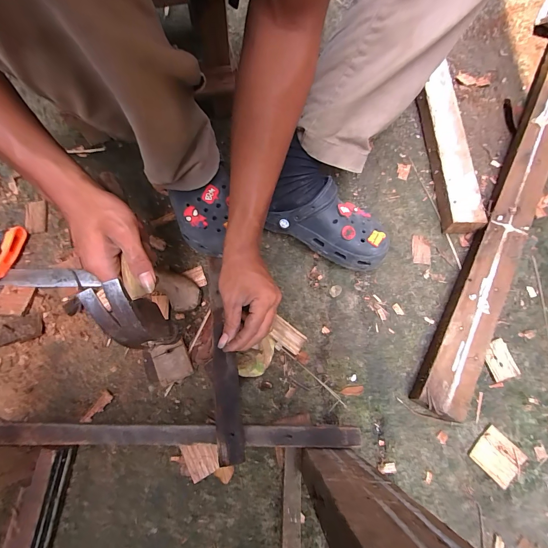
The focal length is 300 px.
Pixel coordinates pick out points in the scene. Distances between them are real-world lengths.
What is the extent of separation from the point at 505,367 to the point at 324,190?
1.283ft

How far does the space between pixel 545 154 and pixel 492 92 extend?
23.2 centimetres

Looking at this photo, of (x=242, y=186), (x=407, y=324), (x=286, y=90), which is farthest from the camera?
(x=407, y=324)

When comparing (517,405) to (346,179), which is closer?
(517,405)

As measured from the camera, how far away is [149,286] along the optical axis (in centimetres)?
32.3

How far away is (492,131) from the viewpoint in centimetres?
63.5

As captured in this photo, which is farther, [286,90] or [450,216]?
[450,216]

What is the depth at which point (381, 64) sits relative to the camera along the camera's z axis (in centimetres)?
37.1

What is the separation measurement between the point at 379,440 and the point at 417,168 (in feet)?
1.62

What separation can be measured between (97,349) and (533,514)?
67.1cm

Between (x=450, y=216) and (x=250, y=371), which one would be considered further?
(x=450, y=216)

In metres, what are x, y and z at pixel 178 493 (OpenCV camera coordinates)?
(-0.131, 0.303, 0.412)

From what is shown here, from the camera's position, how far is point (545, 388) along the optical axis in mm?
449

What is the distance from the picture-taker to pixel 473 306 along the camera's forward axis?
1.464 feet

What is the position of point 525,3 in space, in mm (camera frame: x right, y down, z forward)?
(628, -674, 748)

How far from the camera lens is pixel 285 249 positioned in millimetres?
529

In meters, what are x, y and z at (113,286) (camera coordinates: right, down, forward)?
(-0.140, 0.011, 0.265)

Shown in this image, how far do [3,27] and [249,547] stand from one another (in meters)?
0.55

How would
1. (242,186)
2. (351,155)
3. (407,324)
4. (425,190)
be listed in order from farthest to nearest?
(425,190) > (407,324) > (351,155) > (242,186)

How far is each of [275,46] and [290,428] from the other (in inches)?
16.25

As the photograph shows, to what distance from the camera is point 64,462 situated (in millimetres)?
396

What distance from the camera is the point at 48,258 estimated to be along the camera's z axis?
51.9 cm

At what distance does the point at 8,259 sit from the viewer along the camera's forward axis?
0.50 m
